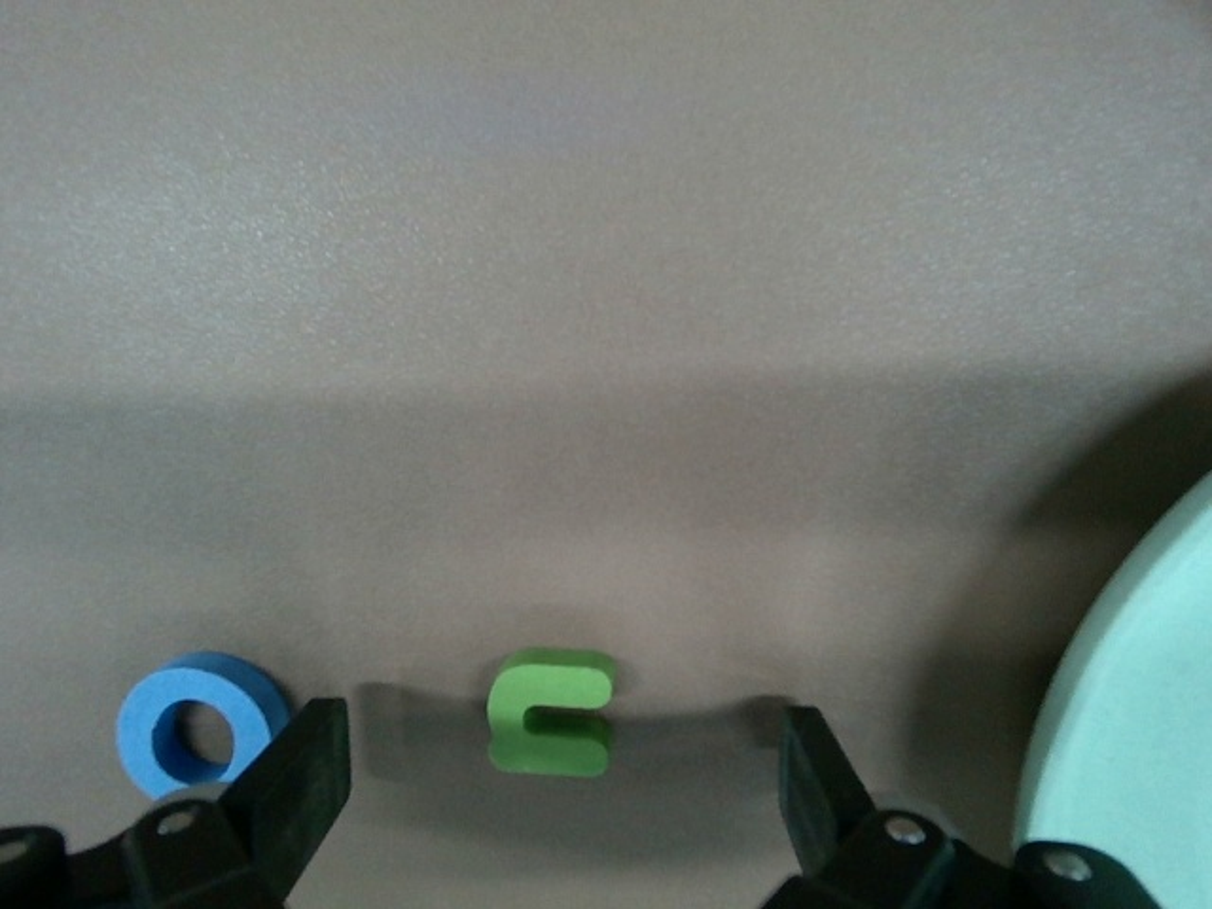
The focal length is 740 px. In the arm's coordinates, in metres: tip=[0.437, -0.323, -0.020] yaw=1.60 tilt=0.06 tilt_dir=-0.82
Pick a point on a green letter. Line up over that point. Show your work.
Green letter: pixel (552, 714)
Going straight down, the gripper lands at: (565, 740)
Offset right in the picture ≈ -0.001 m
Offset up in the picture ≈ 0.013 m
Picture right, in the arm's axes = (cos(yaw), sin(yaw)) = (cos(1.60), sin(1.60)) = (-0.029, 1.000)
Picture up, in the arm's axes = (-sin(yaw), cos(yaw)) = (-1.000, -0.029)
Move = offset right · picture right + offset up · picture up = -0.001 · (-0.029, 1.000) + 0.013 · (-1.000, -0.029) = (-0.013, -0.001) m
Goal = tip + move = (0.437, -0.323) + (-0.013, -0.001) = (0.424, -0.324) m
Length of the move = √((-0.013)² + (-0.001)²) = 0.013 m
Already lined up (within 0.02 m)? 0.013 < 0.02, so yes
